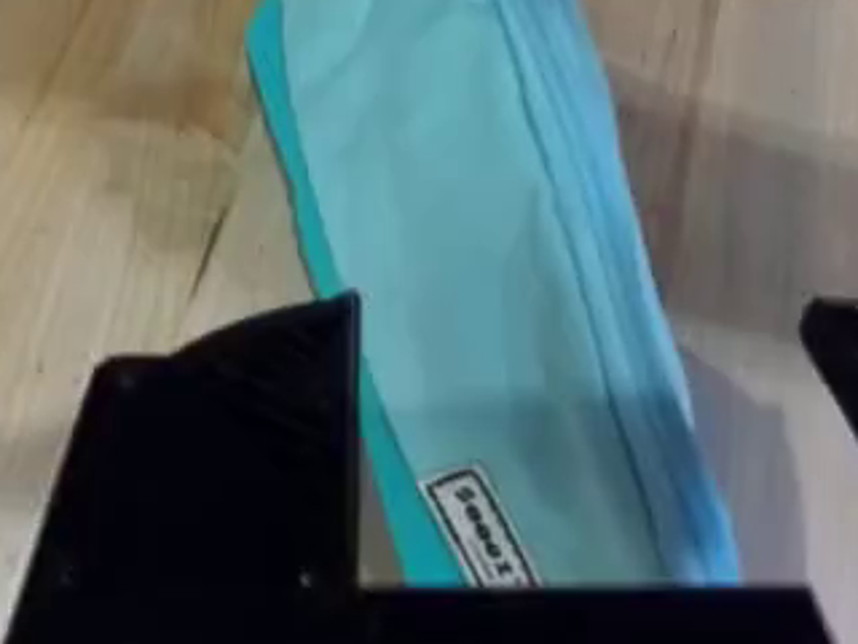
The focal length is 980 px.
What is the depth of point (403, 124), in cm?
21.7
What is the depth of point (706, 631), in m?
0.098
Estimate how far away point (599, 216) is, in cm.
21.0
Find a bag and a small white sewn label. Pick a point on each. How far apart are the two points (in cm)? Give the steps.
Bag: at (430, 76), depth ~ 21.4 cm
Small white sewn label: at (459, 489), depth ~ 21.1 cm
Gap in the image plane ~ 9.0 cm
Depth gap = 21.4 - 21.1 = 0.3 cm
Total distance = sqrt(gap in the image plane**2 + depth gap**2) = sqrt(9.0**2 + 0.3**2) = 9.0 cm
